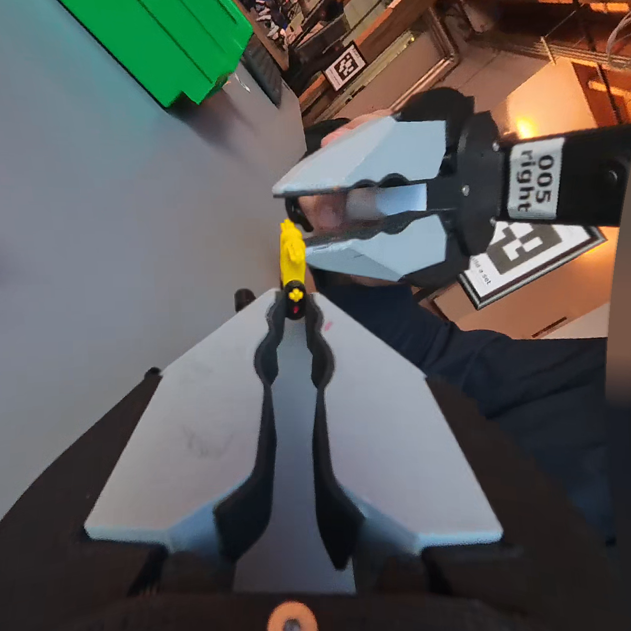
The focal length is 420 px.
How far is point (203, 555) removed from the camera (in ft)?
0.213

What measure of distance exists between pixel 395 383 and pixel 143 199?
0.247 m

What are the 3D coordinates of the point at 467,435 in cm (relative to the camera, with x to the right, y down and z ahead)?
(2.9, 2.3, 8.1)

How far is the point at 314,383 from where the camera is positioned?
11.1cm

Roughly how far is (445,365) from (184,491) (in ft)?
1.288

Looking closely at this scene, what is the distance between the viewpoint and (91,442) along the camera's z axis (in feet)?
0.249

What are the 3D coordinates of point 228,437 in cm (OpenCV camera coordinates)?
(-1.6, 2.3, 7.8)

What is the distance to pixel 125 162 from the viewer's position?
292 millimetres

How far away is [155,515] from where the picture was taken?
0.064 metres

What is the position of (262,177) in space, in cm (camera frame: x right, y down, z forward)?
(-7.0, -17.9, 56.1)

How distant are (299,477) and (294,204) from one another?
17.6 cm

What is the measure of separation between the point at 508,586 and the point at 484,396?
377 mm

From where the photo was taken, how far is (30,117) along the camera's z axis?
9.29 inches

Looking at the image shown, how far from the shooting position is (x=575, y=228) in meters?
0.993

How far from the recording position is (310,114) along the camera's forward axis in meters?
3.805

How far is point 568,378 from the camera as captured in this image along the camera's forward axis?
1.261ft
